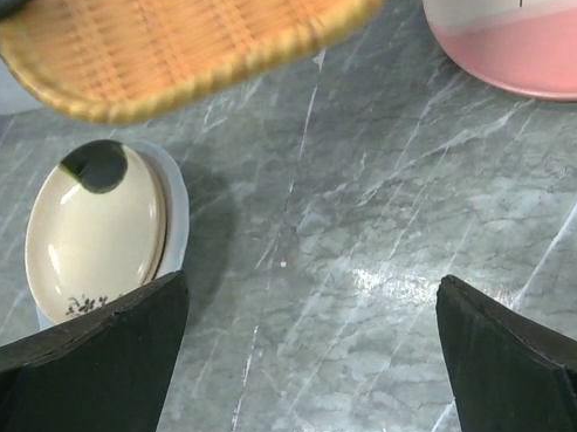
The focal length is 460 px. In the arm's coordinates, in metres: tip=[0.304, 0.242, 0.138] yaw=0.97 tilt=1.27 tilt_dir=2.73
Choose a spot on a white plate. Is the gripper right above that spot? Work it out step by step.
White plate: pixel (166, 168)
Spot straight below the gripper: (438, 329)
Error right in the picture ≈ -0.186 m
Error up in the picture ≈ 0.127 m
Picture right, in the arm's axes = (cos(yaw), sin(yaw)) = (cos(0.97), sin(0.97)) = (0.565, 0.825)
Picture up, in the arm's axes = (-sin(yaw), cos(yaw)) = (-0.825, 0.565)
Move = error right × picture right + error up × picture up = -0.186 × (0.565, 0.825) + 0.127 × (-0.825, 0.565) = (-0.210, -0.082) m
Target = tip + move = (0.304, 0.242) + (-0.210, -0.082) = (0.094, 0.160) m
Length of the move = √((-0.210)² + (-0.082)²) = 0.225 m
Lined up (within 0.02 m)? 0.225 ≥ 0.02, so no
